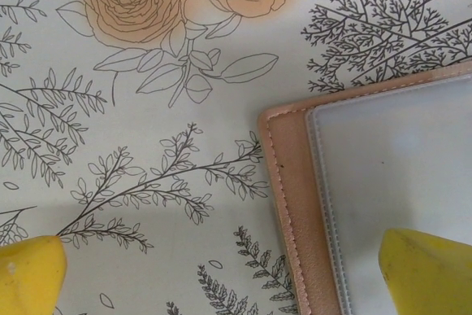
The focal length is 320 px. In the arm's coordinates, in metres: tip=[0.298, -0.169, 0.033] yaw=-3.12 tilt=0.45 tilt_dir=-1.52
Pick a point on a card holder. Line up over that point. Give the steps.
Card holder: at (290, 206)
Where the gripper would land: (222, 229)
Offset right in the picture: about 0.023 m
Offset up in the picture: about 0.009 m
Picture right, in the arm's axes = (cos(yaw), sin(yaw)) = (cos(-3.12), sin(-3.12)) = (-1.000, -0.022)
Picture up, in the arm's axes = (-sin(yaw), cos(yaw)) = (0.022, -1.000)
Move = offset right * picture right + offset up * picture up = 0.023 * (-1.000, -0.022) + 0.009 * (0.022, -1.000) = (-0.023, -0.010) m
New position = tip + move = (0.298, -0.169) + (-0.023, -0.010) = (0.275, -0.179) m
Length of the move = sqrt((-0.023)^2 + (-0.010)^2) = 0.025 m
Lined up to begin with (within 0.02 m)? 0.025 >= 0.02, so no
